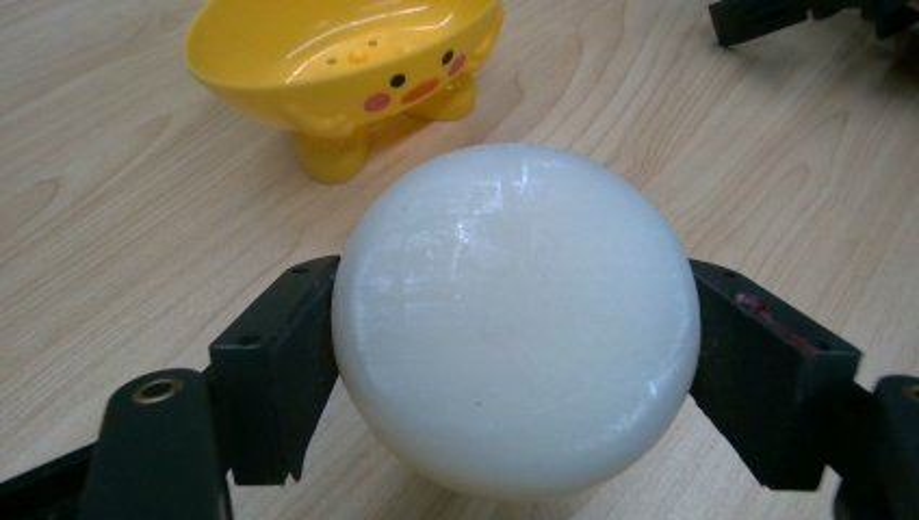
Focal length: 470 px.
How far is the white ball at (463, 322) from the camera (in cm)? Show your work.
Physical size ≈ 6.2 cm
Opposite edges: (334, 322), (699, 322)
Size in the image = 699 - 334 = 365 px
Distance from the camera = focal length * physical size / size in the image = 470 * 6.2 / 365 = 8.0 cm
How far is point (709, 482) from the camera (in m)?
0.148
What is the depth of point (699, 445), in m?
0.153
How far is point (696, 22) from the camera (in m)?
0.263
